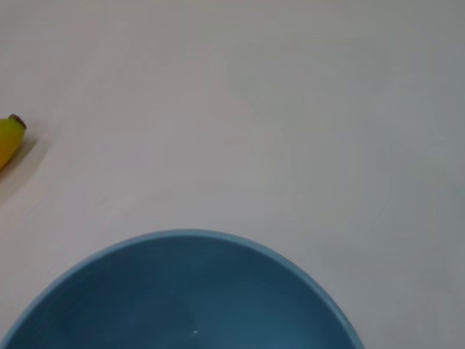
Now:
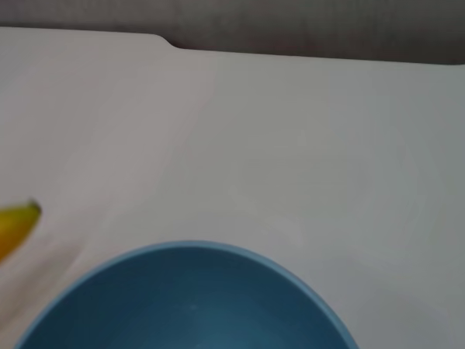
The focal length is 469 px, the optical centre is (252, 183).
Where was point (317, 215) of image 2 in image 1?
[352, 77]
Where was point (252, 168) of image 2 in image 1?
[273, 17]
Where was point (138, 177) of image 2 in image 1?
[132, 22]
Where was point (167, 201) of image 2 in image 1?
[167, 53]
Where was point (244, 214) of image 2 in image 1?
[262, 73]
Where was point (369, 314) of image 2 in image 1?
[410, 194]
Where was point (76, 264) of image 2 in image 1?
[58, 120]
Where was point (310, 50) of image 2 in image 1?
out of view
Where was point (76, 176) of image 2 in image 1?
[56, 18]
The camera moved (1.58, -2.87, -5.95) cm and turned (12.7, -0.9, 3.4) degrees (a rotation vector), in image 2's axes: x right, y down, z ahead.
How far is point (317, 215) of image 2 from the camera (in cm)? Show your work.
Match in image 1: (352, 77)
Lens distortion: small
Corrected for the turn = (352, 77) rotated by (-12.7, 0.9, -3.4) degrees = (354, 177)
Shift in y = 177 - 215 = -38 px
Pixels from centre = 177 - 183 = -6 px
Depth = (focal length * move down - pixels from centre * move ahead) / shift = (469 * (-2.87) - (-6) * (-5.95)) / (-38) = (-1346.03 - 35.7) / (-38) = -1381.73 / (-38) = 36.4 cm
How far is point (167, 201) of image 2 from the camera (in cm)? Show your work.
Match in image 1: (167, 53)
Lens distortion: small
Corrected for the turn = (167, 53) rotated by (-12.7, 0.9, -3.4) degrees = (173, 165)
Shift in y = 165 - 201 = -36 px
Pixels from centre = 165 - 183 = -18 px
Depth = (focal length * move down - pixels from centre * move ahead) / shift = (469 * (-2.87) - (-18) * (-5.95)) / (-36) = (-1346.03 - 107.1) / (-36) = -1453.13 / (-36) = 40.4 cm
